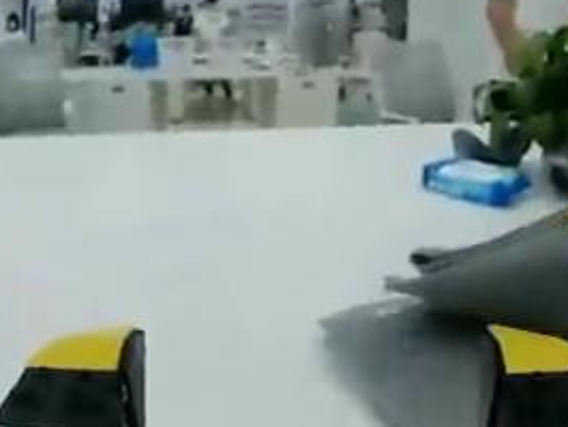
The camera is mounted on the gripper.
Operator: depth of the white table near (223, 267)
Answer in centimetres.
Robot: ~49.4 centimetres
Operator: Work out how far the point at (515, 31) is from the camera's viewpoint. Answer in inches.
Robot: ~59.1 inches
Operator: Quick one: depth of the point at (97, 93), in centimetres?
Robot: ~248.5 centimetres
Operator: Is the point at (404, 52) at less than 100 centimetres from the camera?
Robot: no
